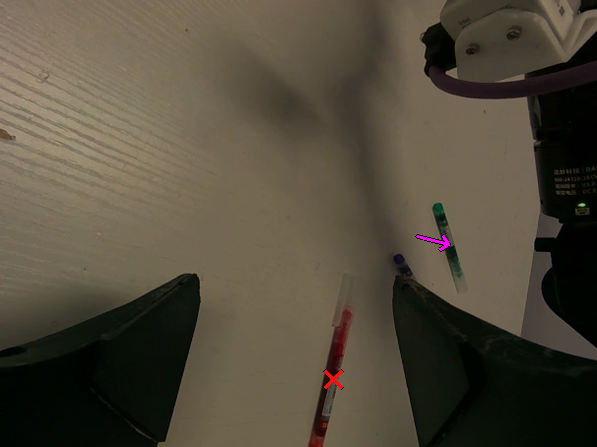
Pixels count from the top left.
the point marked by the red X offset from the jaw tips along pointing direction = 1.1 inches
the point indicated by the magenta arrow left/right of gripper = Right
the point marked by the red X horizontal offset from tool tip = Right 1.0 inches
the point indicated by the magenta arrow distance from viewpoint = 17.7 inches
